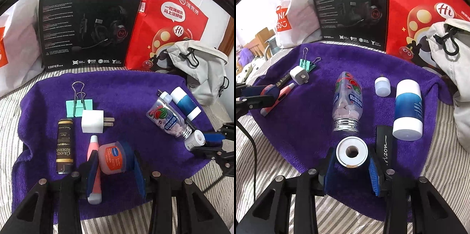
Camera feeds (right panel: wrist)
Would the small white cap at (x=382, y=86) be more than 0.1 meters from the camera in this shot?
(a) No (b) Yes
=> b
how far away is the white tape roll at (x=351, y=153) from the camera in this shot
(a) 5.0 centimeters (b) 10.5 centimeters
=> b
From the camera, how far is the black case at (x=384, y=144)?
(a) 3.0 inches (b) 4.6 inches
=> b
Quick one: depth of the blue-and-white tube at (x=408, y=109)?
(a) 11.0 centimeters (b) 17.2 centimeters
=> a
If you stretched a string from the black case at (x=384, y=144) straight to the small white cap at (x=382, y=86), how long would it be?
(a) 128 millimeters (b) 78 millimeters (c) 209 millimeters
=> b
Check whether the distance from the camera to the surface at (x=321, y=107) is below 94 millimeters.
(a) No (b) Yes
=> a
